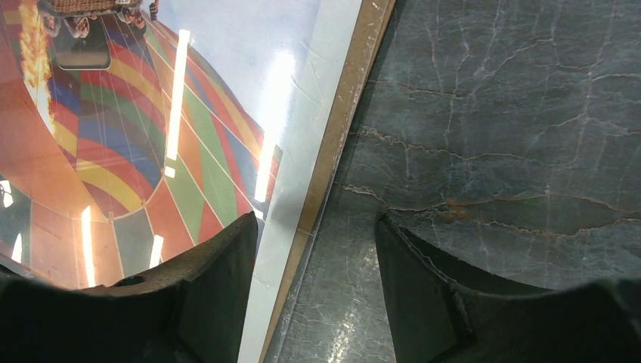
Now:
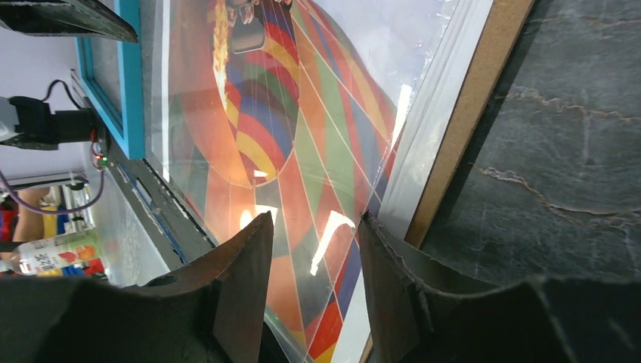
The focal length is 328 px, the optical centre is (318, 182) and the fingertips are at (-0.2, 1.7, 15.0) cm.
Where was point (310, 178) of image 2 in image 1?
[186, 206]
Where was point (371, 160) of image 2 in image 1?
[252, 185]
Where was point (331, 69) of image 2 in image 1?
[202, 102]
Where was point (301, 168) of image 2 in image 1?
[175, 197]
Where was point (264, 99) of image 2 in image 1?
[116, 125]
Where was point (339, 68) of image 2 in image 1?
[211, 102]
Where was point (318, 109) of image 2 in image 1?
[191, 139]
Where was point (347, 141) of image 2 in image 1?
[226, 168]
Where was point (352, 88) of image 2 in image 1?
[228, 121]
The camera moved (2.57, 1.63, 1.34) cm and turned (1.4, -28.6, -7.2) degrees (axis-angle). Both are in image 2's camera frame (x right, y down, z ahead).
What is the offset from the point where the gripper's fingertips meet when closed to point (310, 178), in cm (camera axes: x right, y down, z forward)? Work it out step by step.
In image 1: (186, 206)
Lens distortion: small
Corrected for the turn = (186, 206) rotated by (-1.4, 28.6, 7.2) degrees = (354, 207)
Parallax in x = 354 - 310 = 44 px
Pixels from centre = 354 - 318 = 36 px
Depth = (focal length × move right - pixels from centre × move ahead) / parallax = (328 × 2.57 - 36 × 1.34) / 44 = (842.96 - 48.24) / 44 = 794.72 / 44 = 18.1 cm
Right of the camera = (x - centre x) × depth / focal length = (310 - 318) × 18.1 / 328 = -0.4 cm
Down from the camera = (y - centre y) × depth / focal length = (178 - 182) × 18.1 / 328 = -0.2 cm
From the fingertips = (right, down, depth) - fingertips = (-0.4, -0.2, 18.1) - (-0.2, 1.7, 15.0) = (-0.2, -1.9, 3.1) cm
Between the fingers? no
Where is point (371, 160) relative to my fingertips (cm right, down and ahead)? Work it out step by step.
In image 1: (252, 185)
Lens distortion: small
Corrected for the turn = (252, 185) rotated by (-1.4, 28.6, 7.2) degrees = (419, 196)
Parallax in x = 419 - 371 = 48 px
Pixels from centre = 419 - 318 = 101 px
Depth = (focal length × move right - pixels from centre × move ahead) / parallax = (328 × 2.57 - 101 × 1.34) / 48 = (842.96 - 135.34) / 48 = 707.62 / 48 = 14.7 cm
Right of the camera = (x - centre x) × depth / focal length = (371 - 318) × 14.7 / 328 = 2.4 cm
Down from the camera = (y - centre y) × depth / focal length = (160 - 182) × 14.7 / 328 = -1.0 cm
From the fingertips = (right, down, depth) - fingertips = (2.4, -1.0, 14.7) - (-0.2, 1.7, 15.0) = (2.6, -2.7, -0.3) cm
Between the fingers? no
